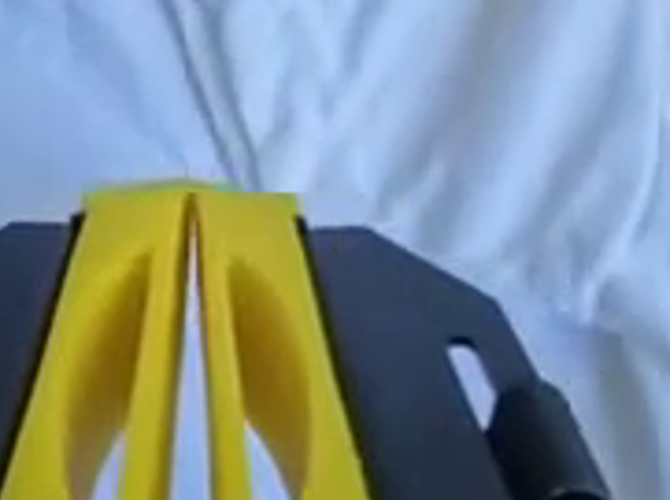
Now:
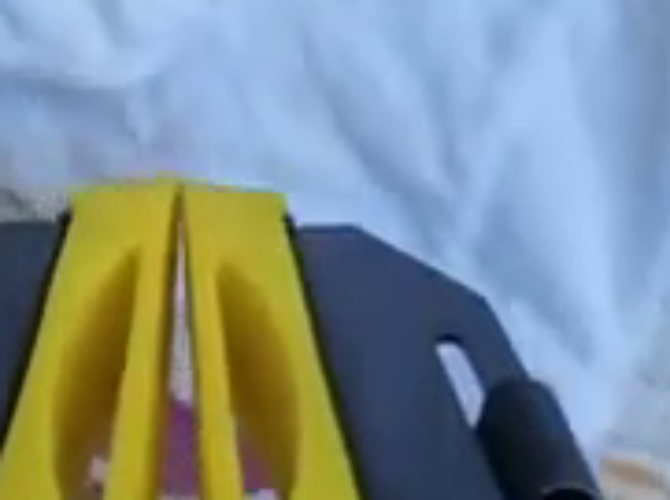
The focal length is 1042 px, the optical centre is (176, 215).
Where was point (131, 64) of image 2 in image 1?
out of view
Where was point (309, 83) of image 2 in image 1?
out of view
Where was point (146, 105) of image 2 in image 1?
out of view
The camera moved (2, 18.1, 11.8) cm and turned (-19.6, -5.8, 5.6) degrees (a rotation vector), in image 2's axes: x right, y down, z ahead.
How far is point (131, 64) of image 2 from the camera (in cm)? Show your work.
Same point in image 1: out of view, so can't triangulate
Estimated depth ≈ 20.4 cm
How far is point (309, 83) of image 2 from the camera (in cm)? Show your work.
Same point in image 1: out of view, so can't triangulate
Estimated depth ≈ 18.8 cm
